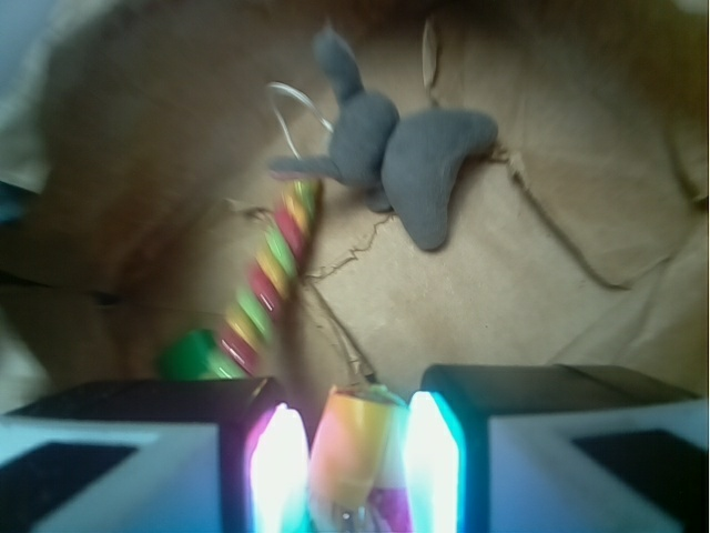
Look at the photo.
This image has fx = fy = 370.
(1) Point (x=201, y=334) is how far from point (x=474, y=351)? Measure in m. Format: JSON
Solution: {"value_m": 0.125}
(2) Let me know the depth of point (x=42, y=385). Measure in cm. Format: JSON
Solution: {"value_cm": 9.6}
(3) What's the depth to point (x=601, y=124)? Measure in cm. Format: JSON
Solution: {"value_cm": 15.2}
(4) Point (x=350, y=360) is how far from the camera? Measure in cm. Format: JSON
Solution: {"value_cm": 16.7}
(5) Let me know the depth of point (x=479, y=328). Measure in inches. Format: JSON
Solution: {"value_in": 6.2}
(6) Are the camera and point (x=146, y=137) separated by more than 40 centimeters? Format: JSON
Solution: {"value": false}
